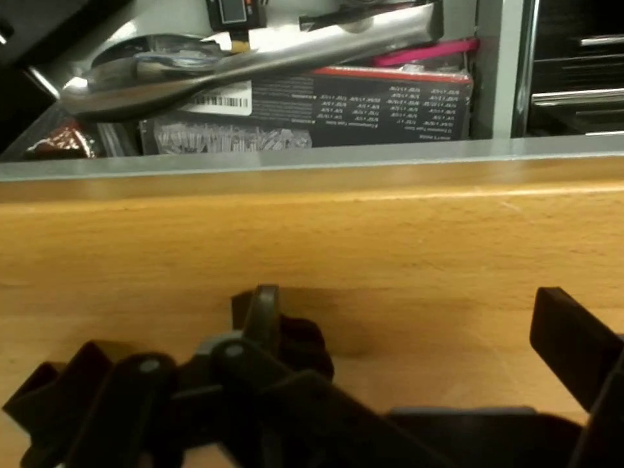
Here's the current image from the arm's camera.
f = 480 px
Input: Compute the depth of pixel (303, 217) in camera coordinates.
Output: 7.8 inches.
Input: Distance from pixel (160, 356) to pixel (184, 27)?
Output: 10.5 inches.
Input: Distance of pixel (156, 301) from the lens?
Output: 8.8 inches.
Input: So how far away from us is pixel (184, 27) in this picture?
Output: 12.5 inches.
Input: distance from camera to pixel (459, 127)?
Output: 11.7 inches.
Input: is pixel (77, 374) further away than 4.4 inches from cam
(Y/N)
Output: Y.
